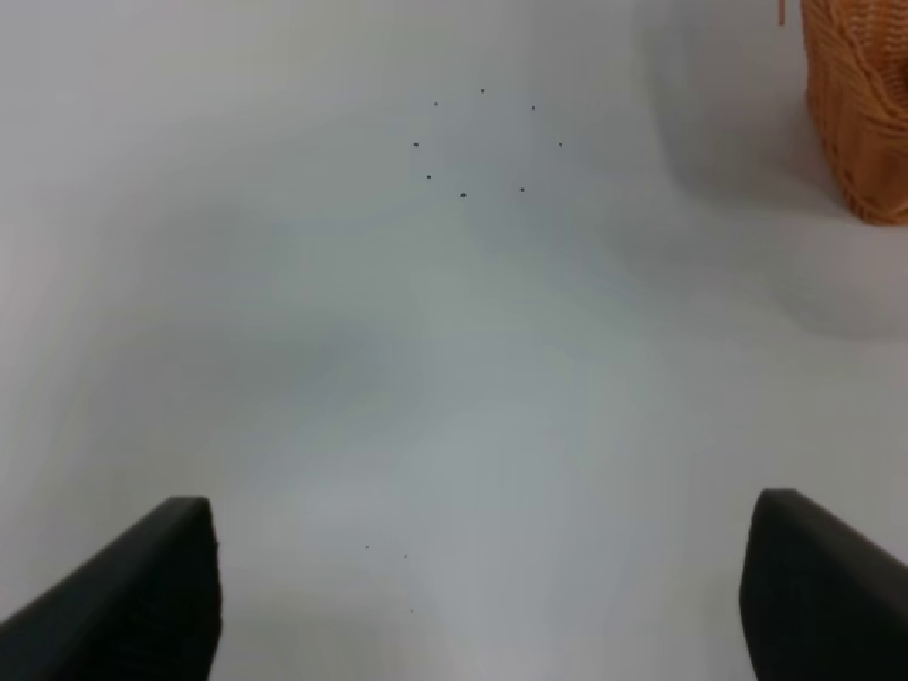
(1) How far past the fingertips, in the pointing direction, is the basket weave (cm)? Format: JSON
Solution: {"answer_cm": 33.1}
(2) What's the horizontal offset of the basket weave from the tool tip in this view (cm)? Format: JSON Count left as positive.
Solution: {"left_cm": -18.7}
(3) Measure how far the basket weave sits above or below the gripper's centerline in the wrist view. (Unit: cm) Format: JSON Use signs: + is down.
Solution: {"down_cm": -3.1}
